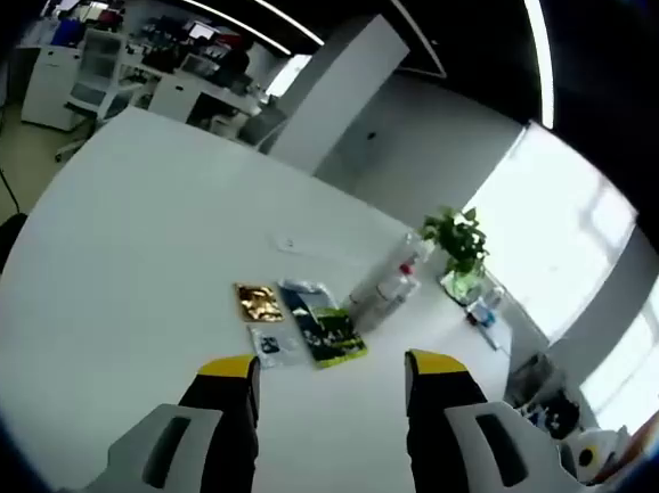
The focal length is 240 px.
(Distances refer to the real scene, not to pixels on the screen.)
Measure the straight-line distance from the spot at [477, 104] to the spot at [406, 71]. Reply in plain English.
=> Somewhere around 139.7 cm.
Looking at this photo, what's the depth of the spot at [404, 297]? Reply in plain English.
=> Around 39.8 cm.
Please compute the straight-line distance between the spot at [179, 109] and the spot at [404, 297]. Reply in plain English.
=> Roughly 210.5 cm.
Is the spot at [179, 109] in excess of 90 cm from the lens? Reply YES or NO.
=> YES
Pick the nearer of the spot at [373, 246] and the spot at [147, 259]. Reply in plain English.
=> It looks like the spot at [147, 259] is nearer.
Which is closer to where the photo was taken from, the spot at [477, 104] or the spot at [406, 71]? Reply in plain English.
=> the spot at [477, 104]
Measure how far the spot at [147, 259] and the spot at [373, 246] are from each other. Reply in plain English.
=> My estimate is 69.1 cm.
